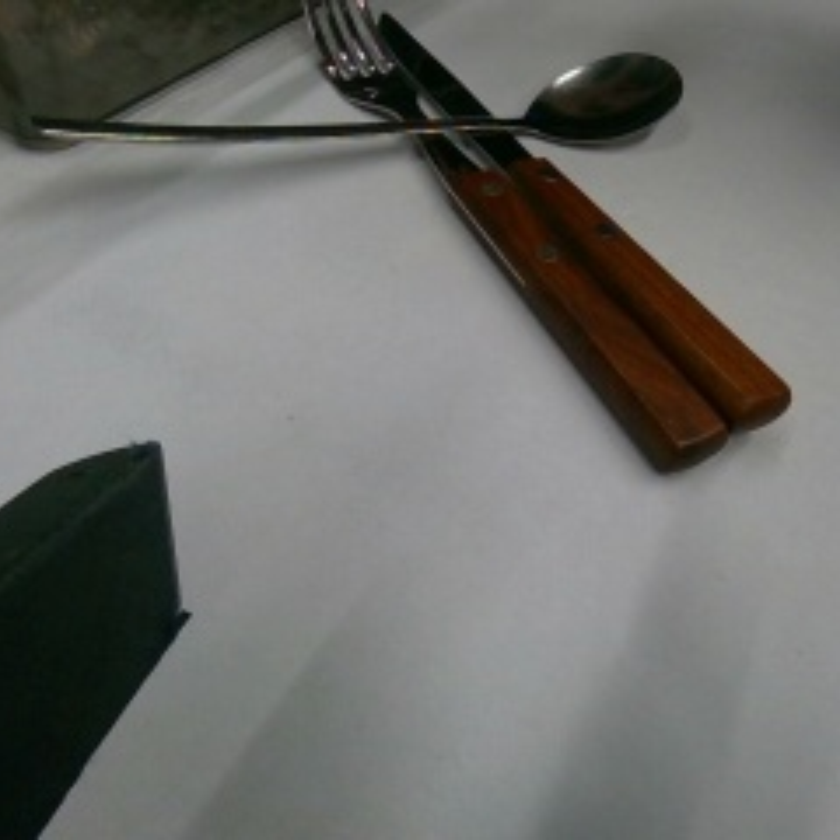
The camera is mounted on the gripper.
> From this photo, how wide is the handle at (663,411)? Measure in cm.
1.5 centimetres
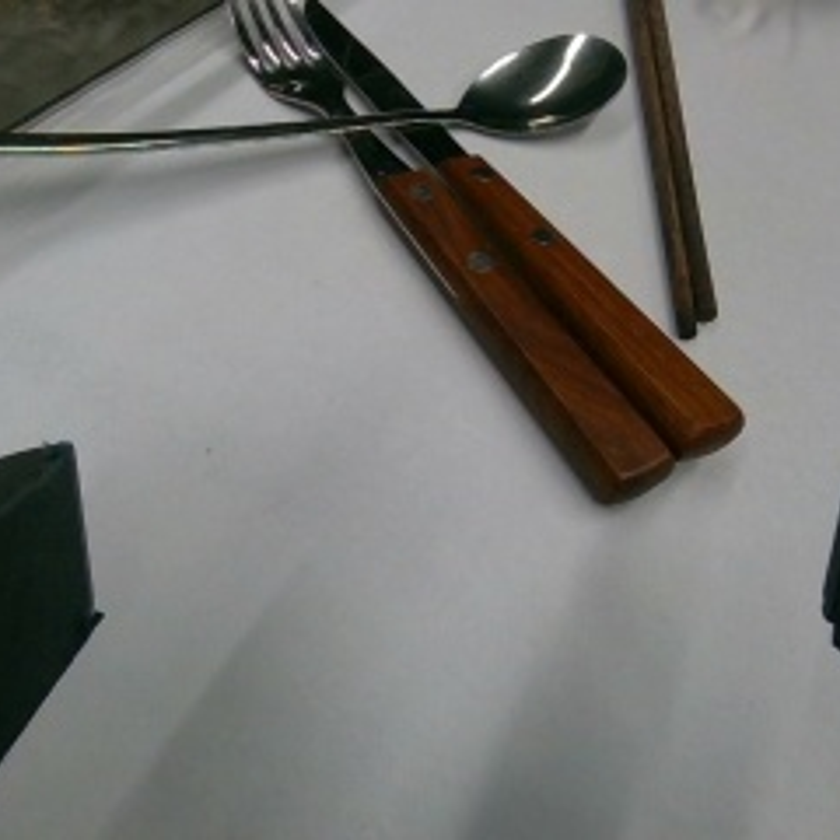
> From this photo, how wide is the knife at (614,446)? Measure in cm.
1.5 centimetres
